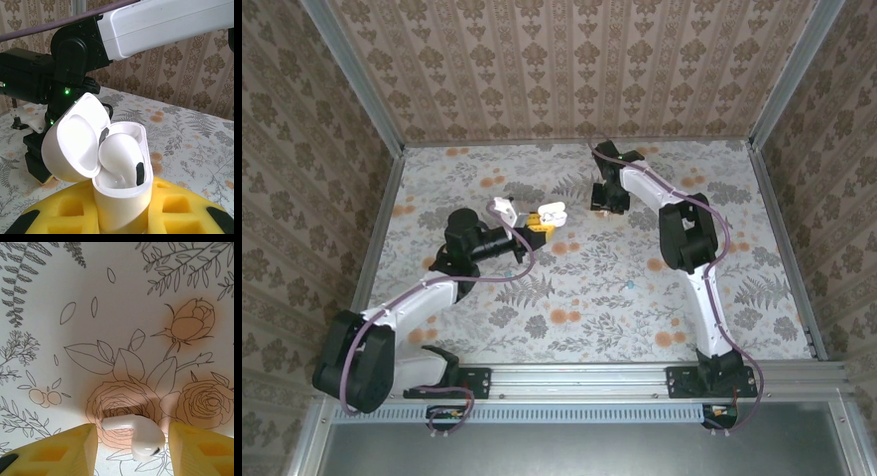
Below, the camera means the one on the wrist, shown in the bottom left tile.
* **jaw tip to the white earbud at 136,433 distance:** 0.2 in
